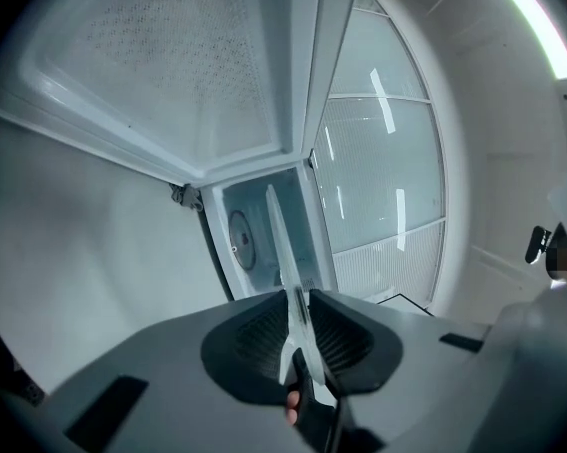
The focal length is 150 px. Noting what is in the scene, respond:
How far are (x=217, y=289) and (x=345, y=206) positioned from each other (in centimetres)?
94.0

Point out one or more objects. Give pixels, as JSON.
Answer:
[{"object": "plate", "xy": [242, 241]}]

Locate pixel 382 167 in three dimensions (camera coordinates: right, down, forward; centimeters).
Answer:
(72.2, -43.1, 92.2)

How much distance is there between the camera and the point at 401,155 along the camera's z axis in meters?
0.895

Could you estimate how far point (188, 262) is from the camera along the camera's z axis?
235 mm

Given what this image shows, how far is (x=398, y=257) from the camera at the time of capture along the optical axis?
1.090 m

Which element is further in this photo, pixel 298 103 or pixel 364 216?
pixel 364 216

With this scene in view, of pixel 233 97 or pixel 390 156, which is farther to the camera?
pixel 390 156

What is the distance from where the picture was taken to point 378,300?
1186mm

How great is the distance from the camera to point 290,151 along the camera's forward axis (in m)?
0.219

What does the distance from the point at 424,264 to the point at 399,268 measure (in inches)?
13.55

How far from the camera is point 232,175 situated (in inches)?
10.17

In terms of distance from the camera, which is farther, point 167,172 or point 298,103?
point 167,172

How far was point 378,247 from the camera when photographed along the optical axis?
1067 mm

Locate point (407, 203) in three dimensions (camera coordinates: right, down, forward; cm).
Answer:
(100.0, -17.8, 98.4)

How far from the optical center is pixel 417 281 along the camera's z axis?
3.793 ft

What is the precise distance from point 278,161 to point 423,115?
1.581 m

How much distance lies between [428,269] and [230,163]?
1.885 meters
